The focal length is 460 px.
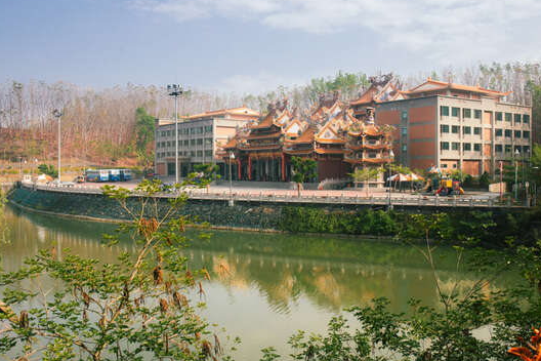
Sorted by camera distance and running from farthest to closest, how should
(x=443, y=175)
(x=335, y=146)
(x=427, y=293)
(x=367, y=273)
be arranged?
1. (x=335, y=146)
2. (x=443, y=175)
3. (x=367, y=273)
4. (x=427, y=293)

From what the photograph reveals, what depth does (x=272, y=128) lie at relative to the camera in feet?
191

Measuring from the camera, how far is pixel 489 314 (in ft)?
30.7

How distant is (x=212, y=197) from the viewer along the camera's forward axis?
1679 inches

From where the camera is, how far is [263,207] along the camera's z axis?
3988 centimetres

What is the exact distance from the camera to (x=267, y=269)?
2742 centimetres

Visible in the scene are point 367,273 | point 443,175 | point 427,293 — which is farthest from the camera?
point 443,175

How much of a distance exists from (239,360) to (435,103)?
139ft

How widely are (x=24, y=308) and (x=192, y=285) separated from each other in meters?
11.9

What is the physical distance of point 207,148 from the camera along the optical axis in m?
74.7

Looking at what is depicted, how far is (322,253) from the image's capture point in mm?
30732

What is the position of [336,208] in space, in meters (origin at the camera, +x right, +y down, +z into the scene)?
(5.23, 2.22, 36.16)

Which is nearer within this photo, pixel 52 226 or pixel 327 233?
pixel 327 233

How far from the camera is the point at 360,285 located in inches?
910

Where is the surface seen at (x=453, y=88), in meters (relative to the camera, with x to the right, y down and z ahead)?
(21.46, -10.76, 52.86)

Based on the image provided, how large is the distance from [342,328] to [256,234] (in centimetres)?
2226

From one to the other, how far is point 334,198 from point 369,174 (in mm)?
10162

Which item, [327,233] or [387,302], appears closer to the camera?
[387,302]

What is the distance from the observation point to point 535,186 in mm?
36389

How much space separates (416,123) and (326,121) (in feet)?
33.7

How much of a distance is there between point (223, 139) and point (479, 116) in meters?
38.6

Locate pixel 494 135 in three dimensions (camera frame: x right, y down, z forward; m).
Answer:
(26.64, -5.30, 53.51)

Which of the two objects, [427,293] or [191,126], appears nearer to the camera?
[427,293]
